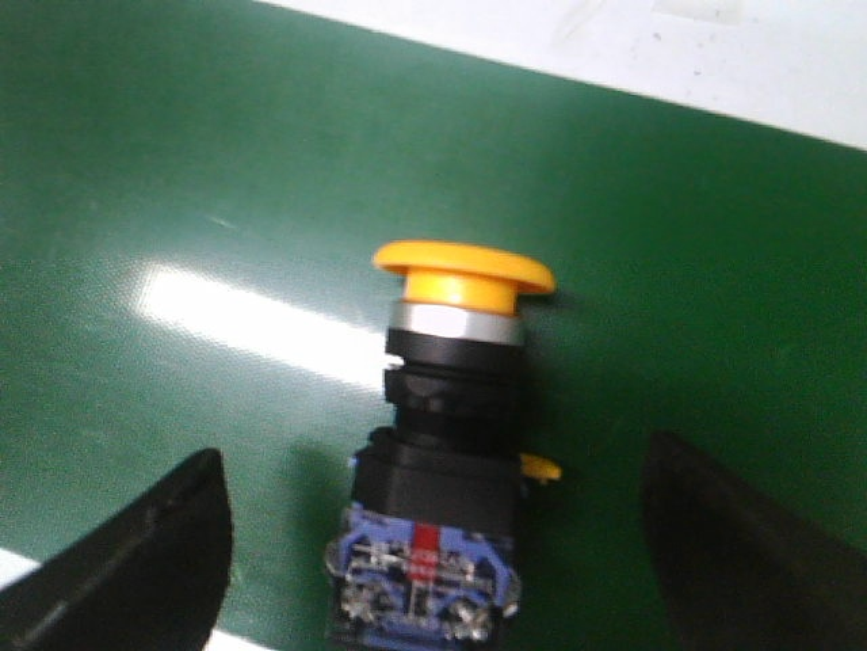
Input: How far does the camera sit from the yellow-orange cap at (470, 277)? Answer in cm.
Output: 12.6 centimeters
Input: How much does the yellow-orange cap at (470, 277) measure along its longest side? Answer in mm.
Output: 38 millimeters
